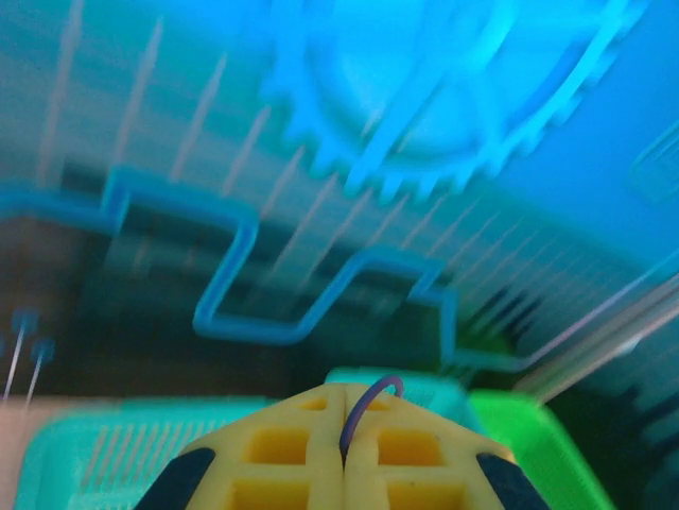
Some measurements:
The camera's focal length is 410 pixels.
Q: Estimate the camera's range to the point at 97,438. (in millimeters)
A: 338
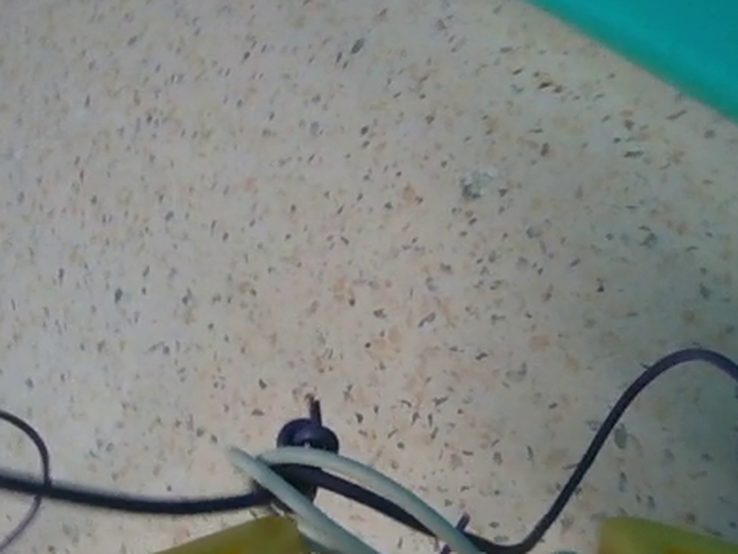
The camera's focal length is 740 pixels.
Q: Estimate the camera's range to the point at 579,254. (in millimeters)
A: 170
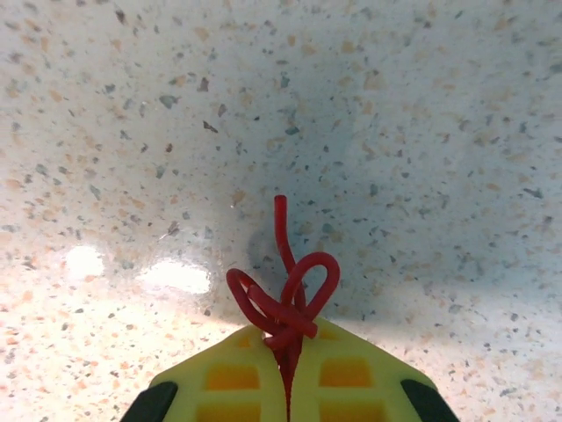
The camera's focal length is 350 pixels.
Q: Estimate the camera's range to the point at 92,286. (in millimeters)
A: 102
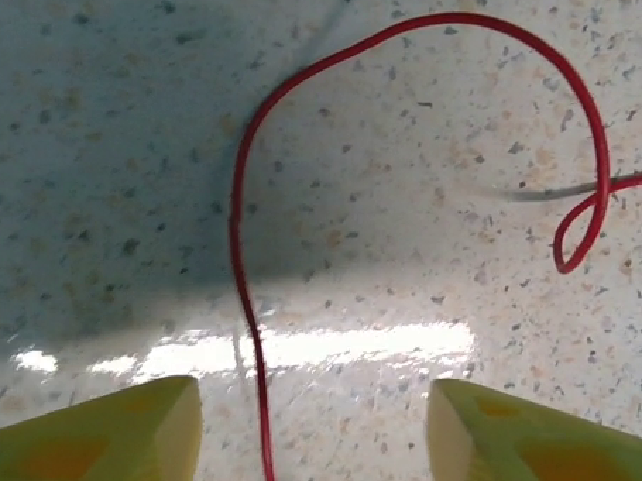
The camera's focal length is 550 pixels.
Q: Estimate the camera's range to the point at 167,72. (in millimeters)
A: 96
